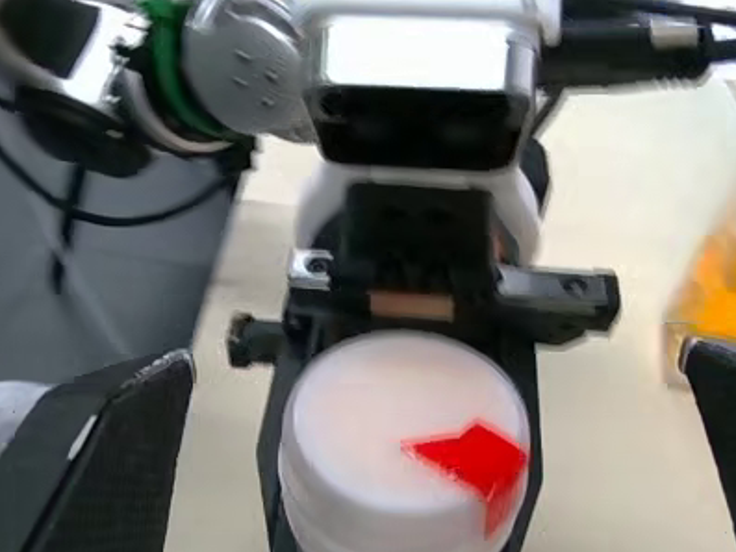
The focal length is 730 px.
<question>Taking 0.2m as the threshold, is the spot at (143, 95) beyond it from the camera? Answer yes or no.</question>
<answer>Yes.</answer>
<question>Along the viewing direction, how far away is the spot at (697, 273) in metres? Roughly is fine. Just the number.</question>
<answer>0.36</answer>
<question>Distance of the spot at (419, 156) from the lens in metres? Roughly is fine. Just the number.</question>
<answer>0.15</answer>
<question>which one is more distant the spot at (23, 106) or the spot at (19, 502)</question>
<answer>spot at (23, 106)</answer>
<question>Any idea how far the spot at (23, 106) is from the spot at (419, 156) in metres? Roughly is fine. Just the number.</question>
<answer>0.24</answer>
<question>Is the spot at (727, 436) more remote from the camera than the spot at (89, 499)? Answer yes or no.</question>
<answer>Yes.</answer>
